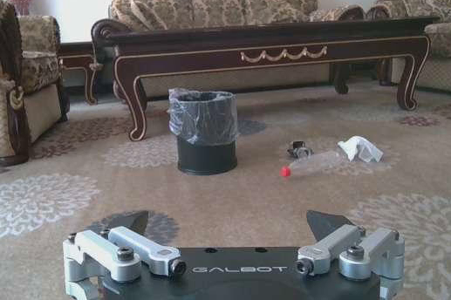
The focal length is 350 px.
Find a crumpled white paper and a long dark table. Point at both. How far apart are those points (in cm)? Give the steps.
Crumpled white paper: at (362, 148), depth ≈ 123.4 cm
Long dark table: at (279, 43), depth ≈ 167.9 cm
Gap in the image plane ≈ 54.5 cm
Depth gap = 167.9 - 123.4 = 44.5 cm
Distance = √(gap in the image plane² + depth gap²) = √(54.5² + 44.5²) = 70.4 cm
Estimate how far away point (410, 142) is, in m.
1.382
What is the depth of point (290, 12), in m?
3.219
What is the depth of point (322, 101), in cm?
234.9
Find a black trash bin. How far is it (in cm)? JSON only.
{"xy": [205, 133], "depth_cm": 114.8}
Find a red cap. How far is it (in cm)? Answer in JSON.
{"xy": [285, 172], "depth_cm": 108.1}
